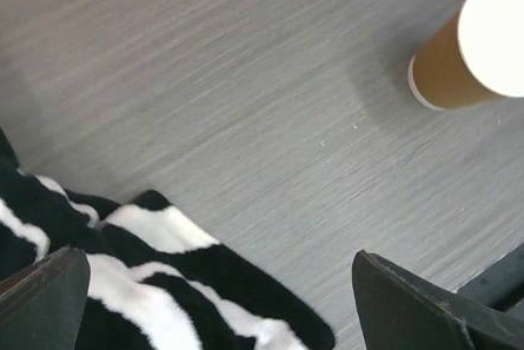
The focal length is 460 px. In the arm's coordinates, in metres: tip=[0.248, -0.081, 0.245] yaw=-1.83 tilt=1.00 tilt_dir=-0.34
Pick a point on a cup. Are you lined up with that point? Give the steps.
Cup: at (502, 47)
Going straight down, the gripper lands at: (187, 257)
Offset right in the image ≈ 0.222 m
Offset up in the image ≈ 0.151 m
Image right, in the arm's axes = (cos(yaw), sin(yaw)) = (cos(-1.83), sin(-1.83)) = (-0.256, -0.967)
Image up, in the arm's axes = (-sin(yaw), cos(yaw)) = (0.967, -0.256)
Move = offset right * image right + offset up * image up = 0.222 * (-0.256, -0.967) + 0.151 * (0.967, -0.256) = (0.089, -0.253) m
Target = tip + move = (0.248, -0.081) + (0.089, -0.253) = (0.337, -0.334) m
Length of the move = sqrt(0.089^2 + (-0.253)^2) = 0.268 m
Lined up (within 0.02 m)? 0.268 >= 0.02, so no
